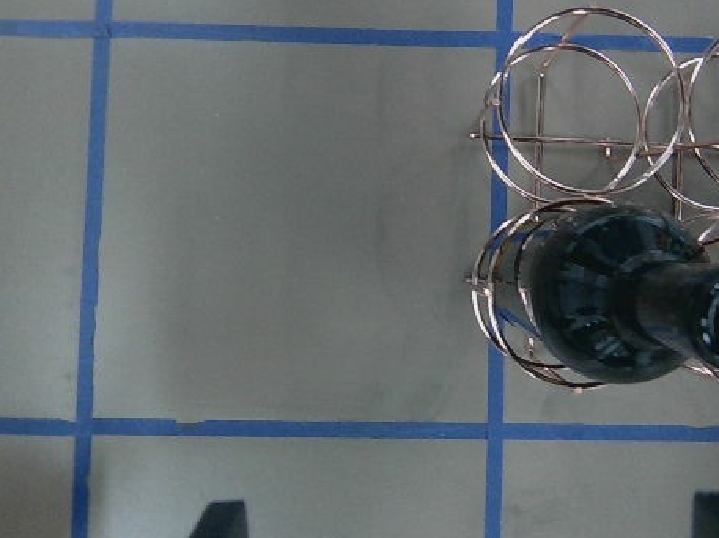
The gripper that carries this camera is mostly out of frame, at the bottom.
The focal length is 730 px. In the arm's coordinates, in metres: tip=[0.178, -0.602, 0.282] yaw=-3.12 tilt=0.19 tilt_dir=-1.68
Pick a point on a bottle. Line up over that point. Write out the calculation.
Bottle: pixel (612, 283)
Where the gripper would land: (422, 383)
Error right in the picture ≈ 0.061 m
Error up in the picture ≈ 0.052 m
Picture right, in the arm's axes = (cos(yaw), sin(yaw)) = (cos(-3.12), sin(-3.12)) = (-1.000, -0.022)
Picture up, in the arm's axes = (-sin(yaw), cos(yaw)) = (0.022, -1.000)
Move = error right × picture right + error up × picture up = 0.061 × (-1.000, -0.022) + 0.052 × (0.022, -1.000) = (-0.060, -0.053) m
Target = tip + move = (0.178, -0.602) + (-0.060, -0.053) = (0.118, -0.655) m
Distance to move = √((-0.060)² + (-0.053)²) = 0.080 m
Already lined up (within 0.02 m)? 0.080 ≥ 0.02, so no
